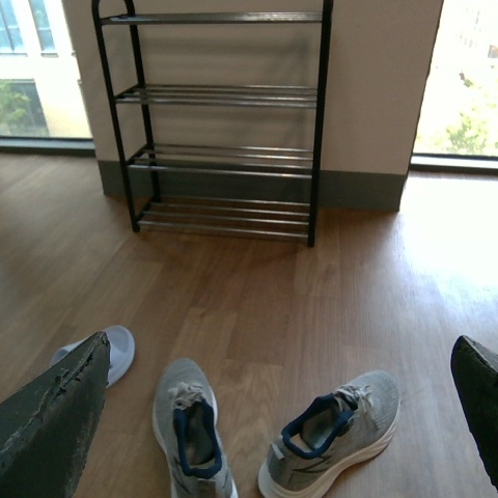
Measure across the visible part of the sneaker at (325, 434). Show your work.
Actual size: about 9.6 cm
Opposite edges: (307, 409), (349, 465)
Apparent size = sqrt((349 - 307)^2 + (465 - 409)^2) = 70 px
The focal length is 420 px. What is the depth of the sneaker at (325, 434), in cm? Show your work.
Depth = focal length * actual size / apparent size = 420 * 9.6 / 70 = 57.6 cm
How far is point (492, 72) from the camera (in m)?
1.443
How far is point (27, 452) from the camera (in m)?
0.066
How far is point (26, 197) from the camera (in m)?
1.326
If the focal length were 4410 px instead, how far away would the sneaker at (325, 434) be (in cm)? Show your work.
Depth = focal length * actual size / apparent size = 4410 * 9.6 / 70 = 604.8 cm
